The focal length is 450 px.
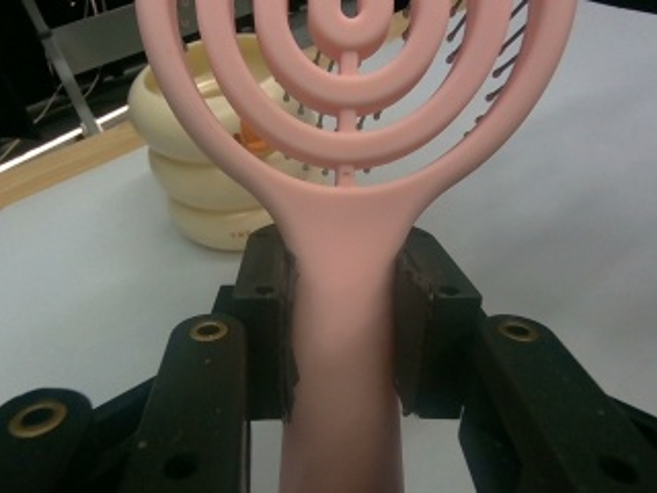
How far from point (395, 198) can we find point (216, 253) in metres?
0.215

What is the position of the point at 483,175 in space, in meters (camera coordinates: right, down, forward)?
(0.103, -0.047, 0.307)

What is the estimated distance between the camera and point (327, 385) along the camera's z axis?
81mm

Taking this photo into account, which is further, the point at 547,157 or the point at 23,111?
the point at 23,111

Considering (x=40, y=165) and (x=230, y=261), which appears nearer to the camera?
(x=230, y=261)

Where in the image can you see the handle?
[343,309]

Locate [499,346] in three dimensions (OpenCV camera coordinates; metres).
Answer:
(0.025, 0.015, 0.069)

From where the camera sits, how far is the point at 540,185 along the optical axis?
296 mm

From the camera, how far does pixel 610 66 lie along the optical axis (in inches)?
15.55

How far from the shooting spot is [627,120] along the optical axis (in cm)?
34.0

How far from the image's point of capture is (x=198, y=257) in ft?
0.890

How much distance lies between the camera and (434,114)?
0.068 m

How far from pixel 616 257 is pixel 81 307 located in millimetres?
301

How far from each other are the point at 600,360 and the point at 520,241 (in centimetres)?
7.8

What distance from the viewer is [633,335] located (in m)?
0.217

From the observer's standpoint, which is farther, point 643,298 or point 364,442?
point 643,298

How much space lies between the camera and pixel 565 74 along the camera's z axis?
1.288 feet

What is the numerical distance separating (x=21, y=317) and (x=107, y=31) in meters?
1.549
